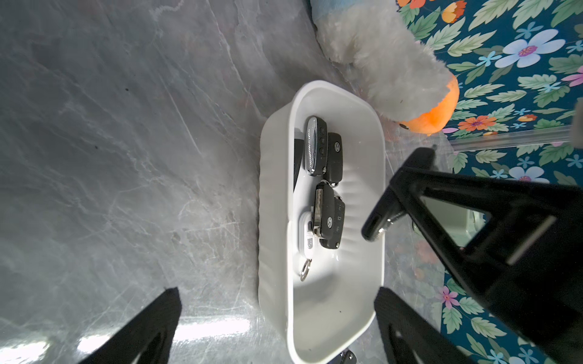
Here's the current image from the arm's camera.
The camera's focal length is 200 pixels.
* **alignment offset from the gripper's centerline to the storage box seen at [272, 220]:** 0.009 m to the left, 0.022 m down.
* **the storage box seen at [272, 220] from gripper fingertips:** 0.090 m.
